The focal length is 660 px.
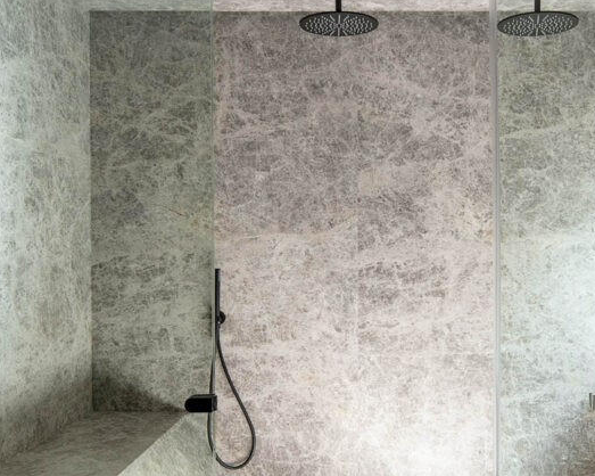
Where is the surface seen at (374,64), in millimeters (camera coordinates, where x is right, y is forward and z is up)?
(347, 3076, 789)

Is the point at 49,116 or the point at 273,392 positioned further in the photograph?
the point at 273,392

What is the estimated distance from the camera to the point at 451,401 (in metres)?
3.05

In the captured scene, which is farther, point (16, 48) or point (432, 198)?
point (432, 198)

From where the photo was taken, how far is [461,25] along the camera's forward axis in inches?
122

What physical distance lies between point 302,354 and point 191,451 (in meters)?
1.35

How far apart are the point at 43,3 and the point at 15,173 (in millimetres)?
454

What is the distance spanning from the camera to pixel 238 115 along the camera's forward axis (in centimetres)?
304

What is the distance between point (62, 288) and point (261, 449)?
1643 mm

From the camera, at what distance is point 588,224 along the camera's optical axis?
1801 mm

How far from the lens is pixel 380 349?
9.99 ft

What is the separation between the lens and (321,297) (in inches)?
120

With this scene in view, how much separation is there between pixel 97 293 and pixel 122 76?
1.85 feet

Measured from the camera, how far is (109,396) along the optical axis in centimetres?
169

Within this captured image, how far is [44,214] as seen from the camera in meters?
1.70

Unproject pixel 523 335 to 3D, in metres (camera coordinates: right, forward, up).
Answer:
(0.61, 1.80, -0.27)

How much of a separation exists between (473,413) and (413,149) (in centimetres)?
124

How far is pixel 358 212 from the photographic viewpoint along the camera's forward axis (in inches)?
120

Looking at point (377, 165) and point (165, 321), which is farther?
point (377, 165)

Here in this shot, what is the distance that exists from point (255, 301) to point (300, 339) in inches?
10.9

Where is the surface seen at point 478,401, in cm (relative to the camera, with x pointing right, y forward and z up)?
(83, 305, -76)
